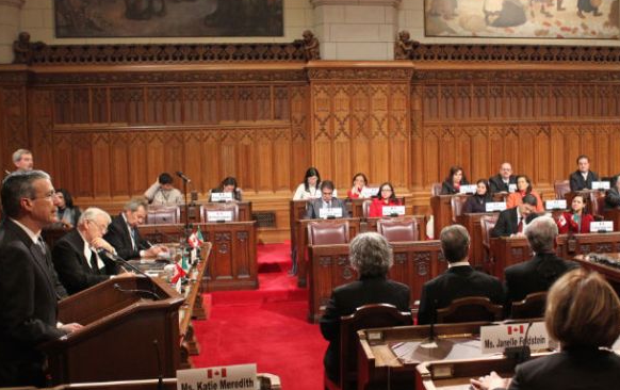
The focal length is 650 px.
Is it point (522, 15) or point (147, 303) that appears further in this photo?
point (522, 15)

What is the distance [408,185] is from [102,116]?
214 inches

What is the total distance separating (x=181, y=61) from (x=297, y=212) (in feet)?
12.5

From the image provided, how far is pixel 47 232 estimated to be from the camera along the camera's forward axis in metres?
7.09

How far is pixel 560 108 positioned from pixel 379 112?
3700 millimetres

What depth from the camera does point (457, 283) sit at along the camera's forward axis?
3817 mm

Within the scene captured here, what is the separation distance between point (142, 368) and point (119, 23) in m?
9.27

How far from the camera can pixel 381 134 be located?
37.4ft

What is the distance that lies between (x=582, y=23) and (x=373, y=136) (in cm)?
483

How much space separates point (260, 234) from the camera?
36.9 ft

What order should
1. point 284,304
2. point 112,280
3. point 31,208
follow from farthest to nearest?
1. point 284,304
2. point 112,280
3. point 31,208

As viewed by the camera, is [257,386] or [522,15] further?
[522,15]

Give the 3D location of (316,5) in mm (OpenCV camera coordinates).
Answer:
(119, -3284, 11439)

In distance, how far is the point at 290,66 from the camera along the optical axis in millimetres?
11365

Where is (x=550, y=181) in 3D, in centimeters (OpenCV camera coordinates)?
(454, -25, 1244)

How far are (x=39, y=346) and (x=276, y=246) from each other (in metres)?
7.91

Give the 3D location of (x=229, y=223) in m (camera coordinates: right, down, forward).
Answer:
(-0.98, 0.34, 7.93)

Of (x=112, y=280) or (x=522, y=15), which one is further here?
(x=522, y=15)

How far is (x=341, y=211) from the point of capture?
832cm

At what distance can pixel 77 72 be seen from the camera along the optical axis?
36.3 ft

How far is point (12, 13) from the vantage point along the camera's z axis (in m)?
10.9

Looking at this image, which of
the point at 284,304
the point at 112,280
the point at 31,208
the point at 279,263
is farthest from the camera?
the point at 279,263

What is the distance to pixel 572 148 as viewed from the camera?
41.0 ft
